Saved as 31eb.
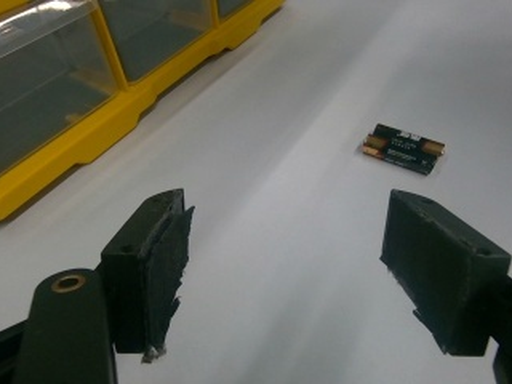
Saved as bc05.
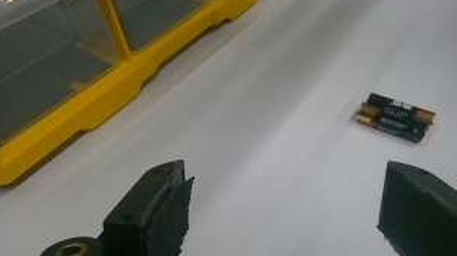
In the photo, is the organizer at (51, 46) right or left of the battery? Left.
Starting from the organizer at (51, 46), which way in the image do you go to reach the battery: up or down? Down.
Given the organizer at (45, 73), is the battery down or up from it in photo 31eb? Down.
